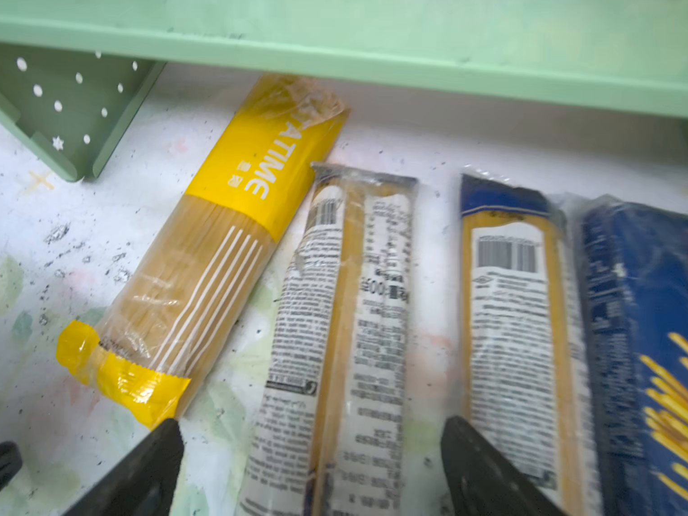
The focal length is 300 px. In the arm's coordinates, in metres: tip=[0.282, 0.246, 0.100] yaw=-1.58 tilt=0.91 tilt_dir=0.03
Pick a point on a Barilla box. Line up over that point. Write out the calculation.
Barilla box: at (671, 338)
Spot straight below the gripper: (316, 428)
Error right in the picture ≈ 0.180 m
Error up in the picture ≈ 0.037 m
Picture right, in the arm's axes = (cos(yaw), sin(yaw)) = (cos(-1.58), sin(-1.58)) = (-0.009, -1.000)
Picture up, in the arm's axes = (-sin(yaw), cos(yaw)) = (1.000, -0.009)
Move = error right × picture right + error up × picture up = 0.180 × (-0.009, -1.000) + 0.037 × (1.000, -0.009) = (0.035, -0.180) m
New position = tip + move = (0.282, 0.246) + (0.035, -0.180) = (0.317, 0.066) m
Length of the move = √(0.035² + (-0.180)²) = 0.183 m
Lined up already (within 0.02 m)? 0.183 ≥ 0.02, so no
